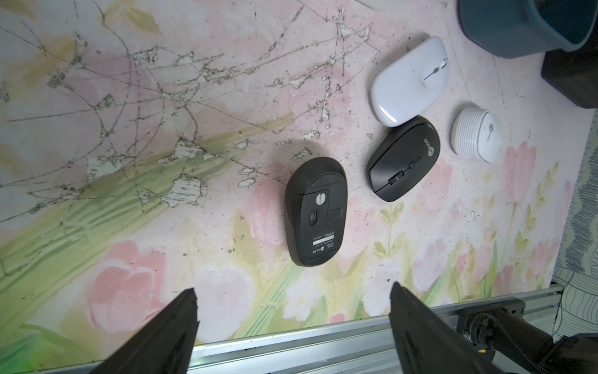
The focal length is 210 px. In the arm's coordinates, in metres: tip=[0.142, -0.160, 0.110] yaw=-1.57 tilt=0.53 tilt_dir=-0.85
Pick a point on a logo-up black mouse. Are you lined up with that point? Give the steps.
Logo-up black mouse: pixel (316, 187)
Going straight down, the gripper lands at: (249, 228)
Offset right in the picture ≈ 0.048 m
Offset up in the picture ≈ 0.037 m
Picture right, in the arm's axes = (cos(yaw), sin(yaw)) = (cos(-1.57), sin(-1.57)) = (0.001, -1.000)
Picture up, in the arm's axes = (-sin(yaw), cos(yaw)) = (1.000, 0.001)
Move = offset right × picture right + offset up × picture up = 0.048 × (0.001, -1.000) + 0.037 × (1.000, 0.001) = (0.037, -0.048) m
New position = tip + move = (0.142, -0.160) + (0.037, -0.048) = (0.179, -0.208) m
Distance to move = √(0.037² + (-0.048)²) = 0.061 m
Lined up (within 0.02 m)? 0.061 ≥ 0.02, so no
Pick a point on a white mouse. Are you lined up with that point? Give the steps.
White mouse: pixel (408, 86)
Going straight down, the gripper lands at: (249, 228)
Offset right in the picture ≈ 0.154 m
Offset up in the picture ≈ 0.123 m
Picture right, in the arm's axes = (cos(yaw), sin(yaw)) = (cos(-1.57), sin(-1.57)) = (0.001, -1.000)
Picture up, in the arm's axes = (-sin(yaw), cos(yaw)) = (1.000, 0.001)
Move = offset right × picture right + offset up × picture up = 0.154 × (0.001, -1.000) + 0.123 × (1.000, 0.001) = (0.123, -0.154) m
New position = tip + move = (0.142, -0.160) + (0.123, -0.154) = (0.265, -0.314) m
Distance to move = √(0.123² + (-0.154)²) = 0.197 m
Lined up (within 0.02 m)? 0.197 ≥ 0.02, so no
